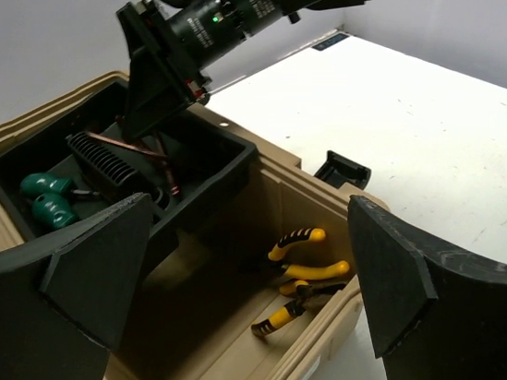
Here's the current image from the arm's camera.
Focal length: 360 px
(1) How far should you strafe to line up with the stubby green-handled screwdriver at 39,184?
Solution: 0.245 meters left.
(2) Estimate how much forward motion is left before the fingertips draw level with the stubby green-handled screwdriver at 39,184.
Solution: 0.154 meters.
